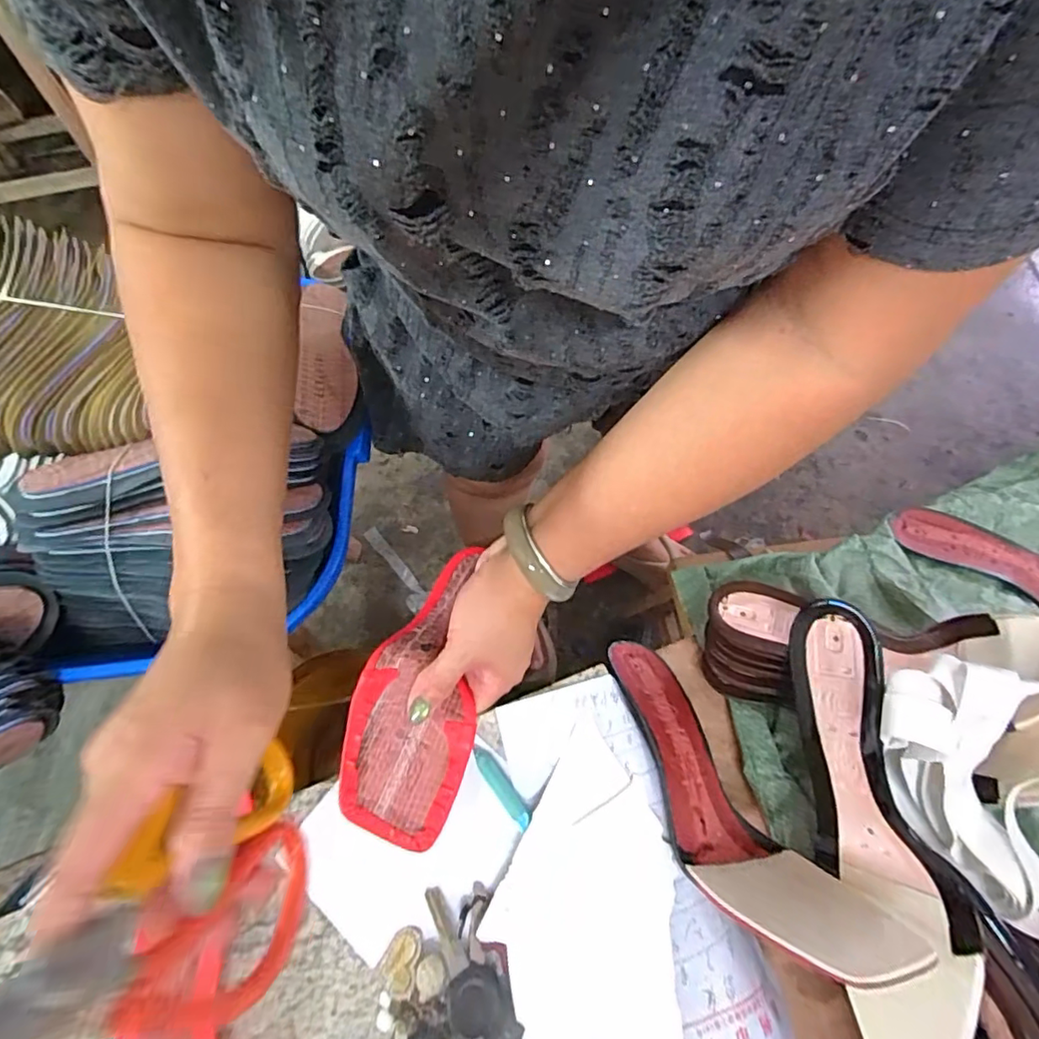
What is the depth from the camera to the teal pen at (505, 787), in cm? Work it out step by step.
Edges: (475, 744), (529, 824)
True size parallel to the image plane ≈ 6.1 cm
Apparent size = sqrt((529 - 475)^2 + (824 - 744)^2) = 97 px
Focal length ≈ 570 px
Distance from the camera = focal length * true size / apparent size = 570 * 6.1 / 97 = 35.8 cm
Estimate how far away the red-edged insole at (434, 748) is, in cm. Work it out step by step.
Edges: (463, 549), (413, 852)
True size parallel to the image plane ≈ 22.6 cm
Apparent size = sqrt((463 - 413)^2 + (852 - 549)^2) = 307 px
Distance from the camera = focal length * true size / apparent size = 570 * 22.6 / 307 = 42.0 cm
